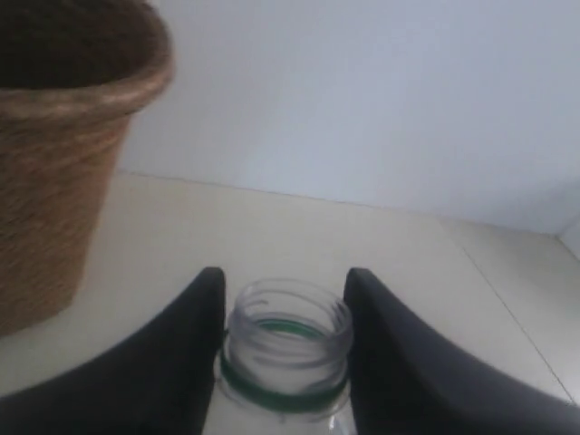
(1) Report the point-to-point distance between point (x=196, y=76) and point (x=495, y=83). (Unit: centimeters)
Solution: ~36.6 centimeters
(2) How far from the camera would you say point (x=495, y=83) is? (Unit: centimeters)
Solution: Somewhere near 55.9 centimeters.
(3) how far is it point (x=493, y=351) to point (x=61, y=27)
(Unit: centimeters)
Solution: Roughly 58.2 centimeters.
(4) Compute the depth of point (x=493, y=351) in camera coordinates. (Unit: centimeters)
Solution: Point (x=493, y=351) sits about 56.4 centimeters away.
(5) What's the z-distance of point (x=61, y=27) from the camera? (Unit: centimeters)
Solution: The camera is 35.0 centimeters from point (x=61, y=27).
